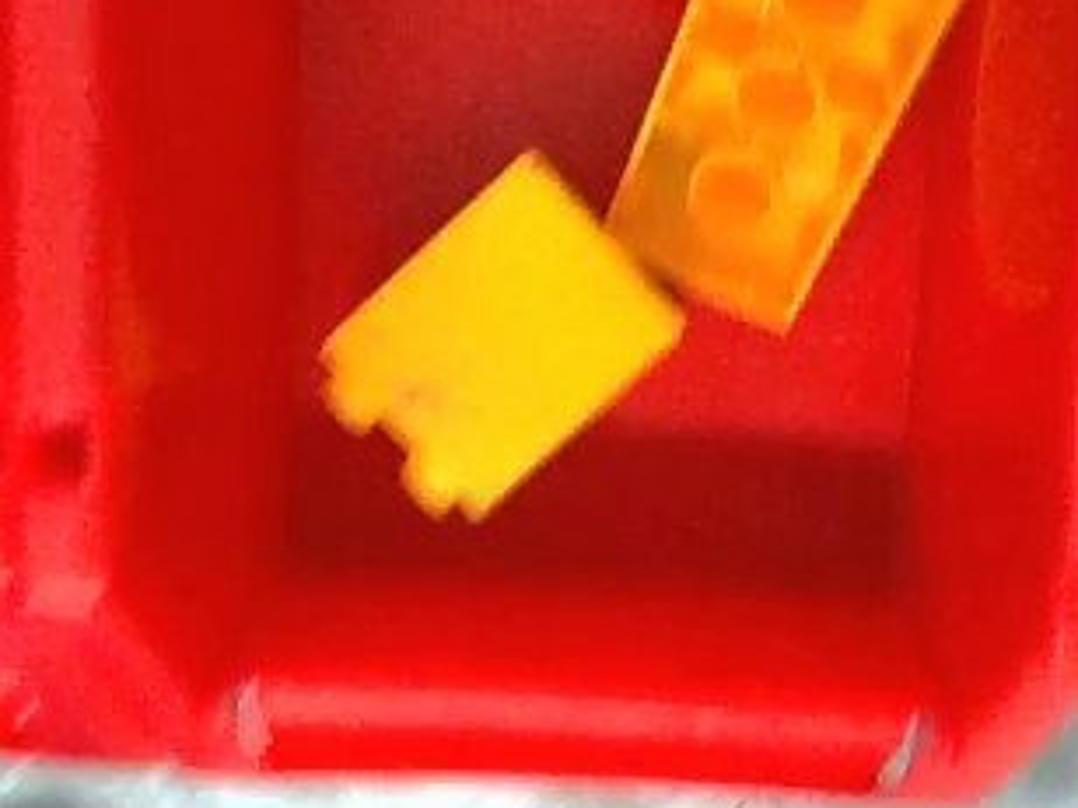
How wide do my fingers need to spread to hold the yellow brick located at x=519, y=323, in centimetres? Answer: 3.9
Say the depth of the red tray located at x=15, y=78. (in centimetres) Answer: 13.4
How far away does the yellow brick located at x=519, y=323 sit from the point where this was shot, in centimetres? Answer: 18.4
